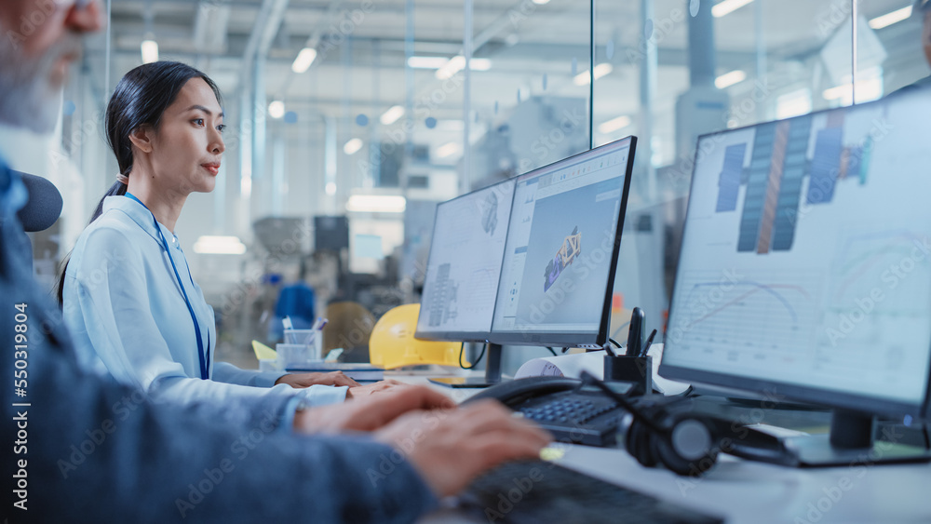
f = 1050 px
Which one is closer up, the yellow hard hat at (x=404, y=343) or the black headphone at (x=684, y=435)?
That's the black headphone.
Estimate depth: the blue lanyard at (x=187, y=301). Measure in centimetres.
163.2 centimetres.
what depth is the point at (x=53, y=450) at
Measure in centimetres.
Estimated at 86.3 centimetres.
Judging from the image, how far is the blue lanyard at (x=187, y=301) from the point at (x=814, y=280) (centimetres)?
Best guess: 95.0 centimetres.
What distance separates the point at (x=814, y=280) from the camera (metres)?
About 1.123 metres.
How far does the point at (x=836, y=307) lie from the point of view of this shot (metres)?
The camera is 1.096 metres from the point at (x=836, y=307).
